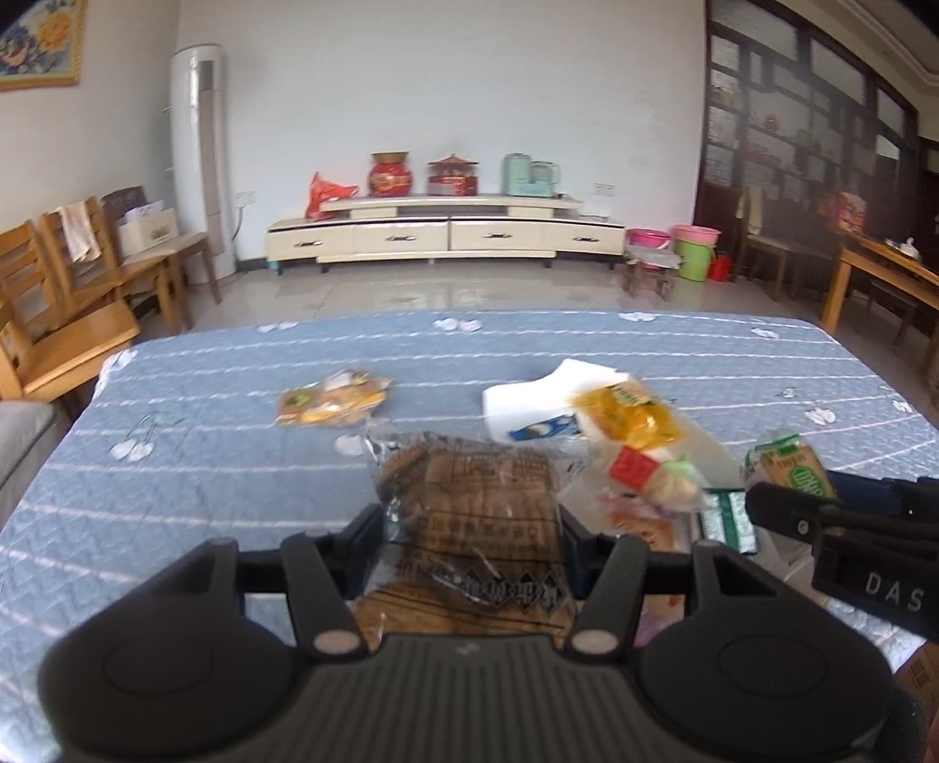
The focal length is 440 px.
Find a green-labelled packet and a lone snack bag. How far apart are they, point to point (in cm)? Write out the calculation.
Green-labelled packet: at (792, 467), depth ~ 16.6 cm
Lone snack bag: at (331, 399), depth ~ 39.7 cm
Difference in the image plane ~ 28.4 cm
Depth difference = 39.7 - 16.6 = 23.1 cm
Total distance = sqrt(difference in the image plane**2 + depth difference**2) = sqrt(28.4**2 + 23.1**2) = 36.6 cm
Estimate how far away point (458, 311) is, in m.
0.663
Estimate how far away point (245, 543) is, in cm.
29.6
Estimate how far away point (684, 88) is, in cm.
224.1
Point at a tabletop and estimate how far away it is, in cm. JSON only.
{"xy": [205, 446], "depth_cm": 38.9}
